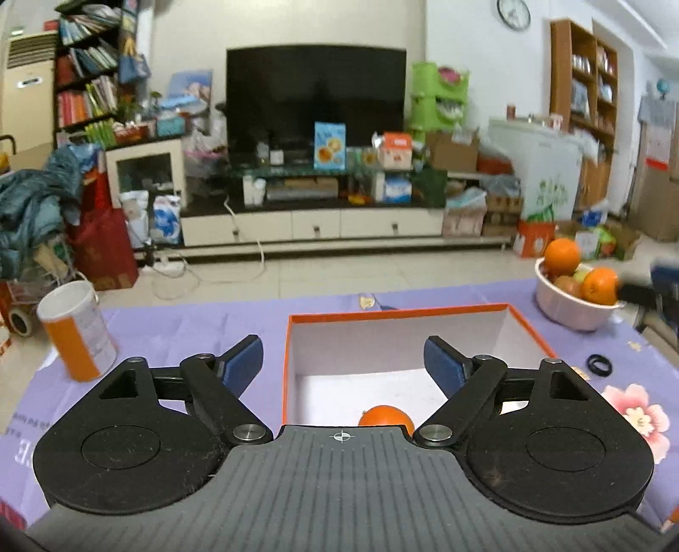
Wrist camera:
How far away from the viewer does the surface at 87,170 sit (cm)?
121.9 cm
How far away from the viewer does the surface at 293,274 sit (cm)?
149.5 cm
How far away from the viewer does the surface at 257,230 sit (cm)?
151.4 cm
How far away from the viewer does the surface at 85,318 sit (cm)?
31.9 cm
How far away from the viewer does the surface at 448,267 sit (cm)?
162.4 cm
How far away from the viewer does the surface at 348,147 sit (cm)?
173.8 cm
